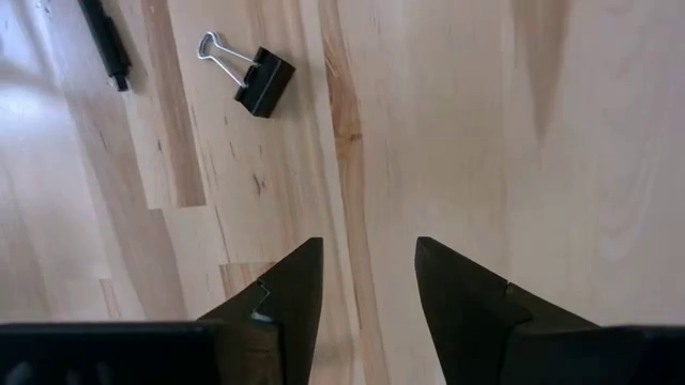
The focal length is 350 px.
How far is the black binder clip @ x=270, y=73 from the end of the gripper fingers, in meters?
0.123 meters.
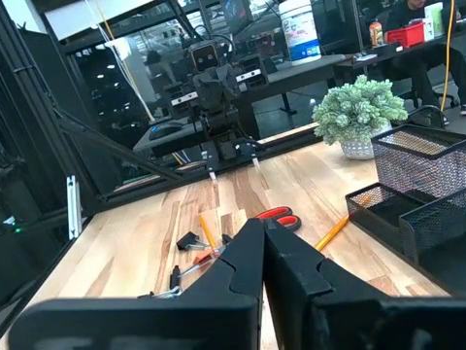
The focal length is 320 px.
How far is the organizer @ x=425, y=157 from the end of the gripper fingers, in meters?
0.274 meters.
